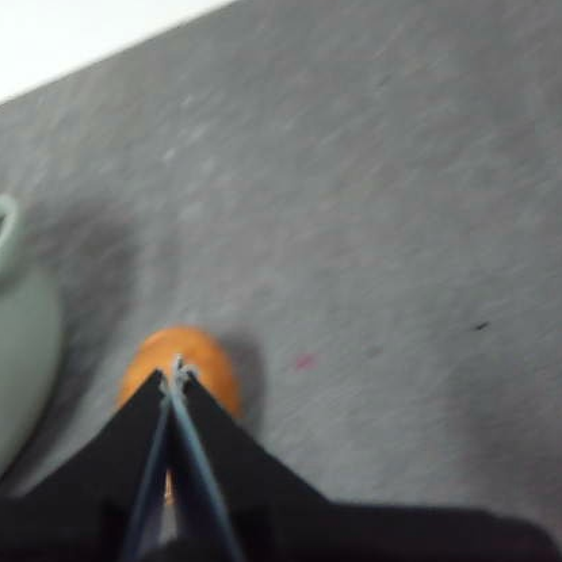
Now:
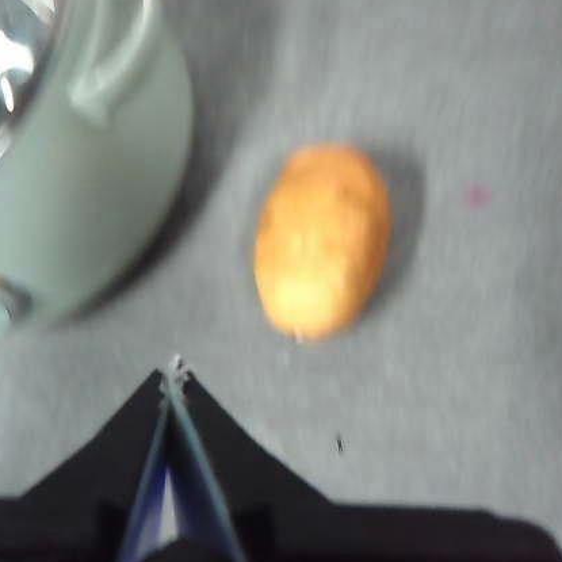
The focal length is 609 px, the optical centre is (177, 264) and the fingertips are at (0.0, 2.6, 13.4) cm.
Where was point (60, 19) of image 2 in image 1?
out of view
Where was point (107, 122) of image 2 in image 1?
out of view
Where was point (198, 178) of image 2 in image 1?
[68, 387]
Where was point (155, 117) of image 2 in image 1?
[24, 318]
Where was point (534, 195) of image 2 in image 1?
[345, 354]
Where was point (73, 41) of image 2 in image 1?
out of view
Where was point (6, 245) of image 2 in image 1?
out of view
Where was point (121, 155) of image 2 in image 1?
out of view
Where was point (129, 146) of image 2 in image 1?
out of view
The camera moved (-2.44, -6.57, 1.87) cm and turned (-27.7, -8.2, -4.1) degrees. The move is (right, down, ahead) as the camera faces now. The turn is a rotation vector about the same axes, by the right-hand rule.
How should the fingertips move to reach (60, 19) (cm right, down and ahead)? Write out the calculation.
In image 1: out of view, so can't triangulate
Depth ≈ 26.9 cm
Right of the camera = (x − centre x) × depth ÷ focal length = (60 − 177) × 26.9 ÷ 609 = -5.2 cm
Down from the camera = (y − centre y) × depth ÷ focal length = (19 − 264) × 26.9 ÷ 609 = -10.8 cm
Offset = (right, down, depth) − fingertips = (-5.2, -10.8, 26.9) − (0.0, 2.6, 13.4) = (-5.2, -13.4, 13.5) cm
Between the fingers? no
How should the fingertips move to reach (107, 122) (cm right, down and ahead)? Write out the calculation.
In image 1: out of view, so can't triangulate
Depth ≈ 28.9 cm
Right of the camera = (x − centre x) × depth ÷ focal length = (107 − 177) × 28.9 ÷ 609 = -3.3 cm
Down from the camera = (y − centre y) × depth ÷ focal length = (122 − 264) × 28.9 ÷ 609 = -6.7 cm
Offset = (right, down, depth) − fingertips = (-3.3, -6.7, 28.9) − (0.0, 2.6, 13.4) = (-3.3, -9.3, 15.5) cm
Between the fingers? no
